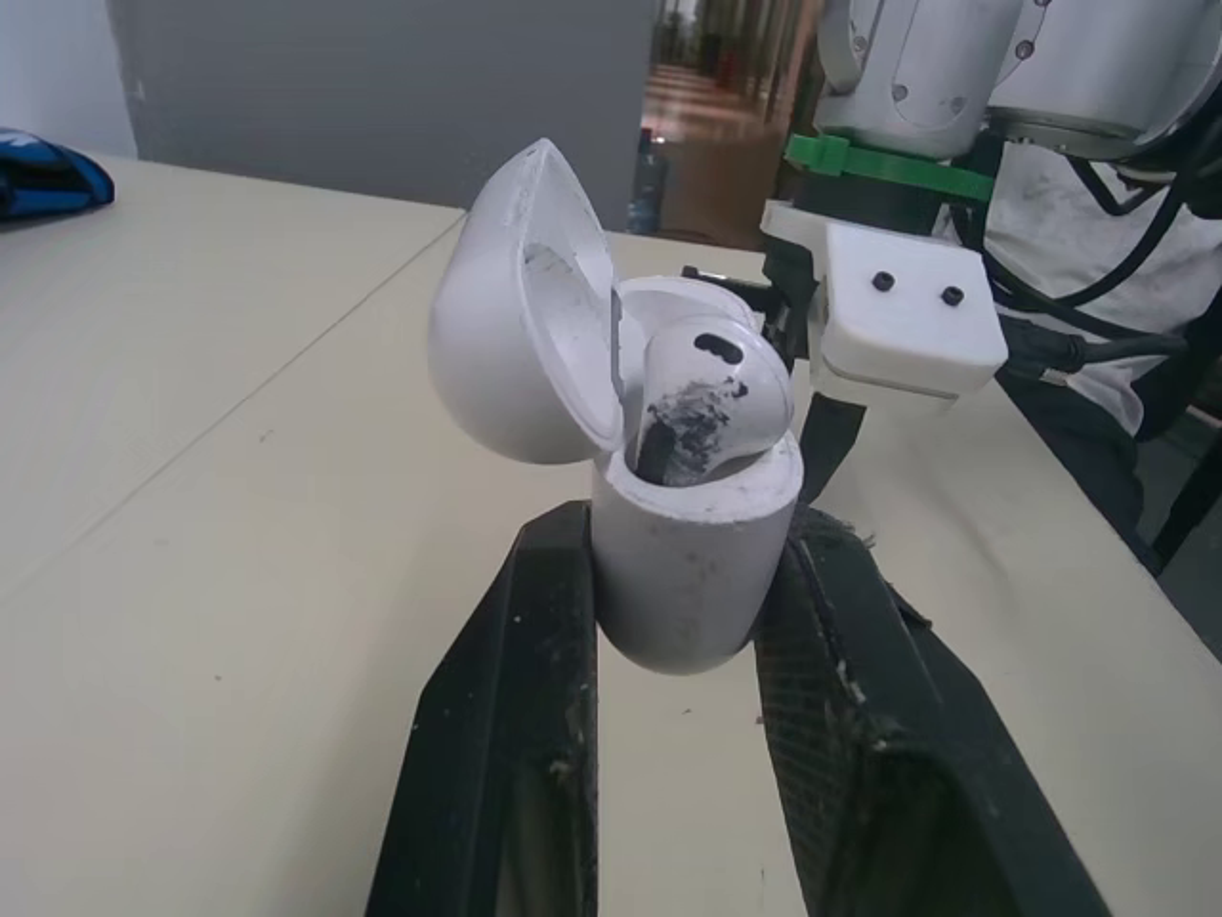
- closer to camera: the white earbud seen at column 718, row 396 or the white shirt seen at column 1173, row 291? Answer in JSON.
- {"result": "white earbud"}
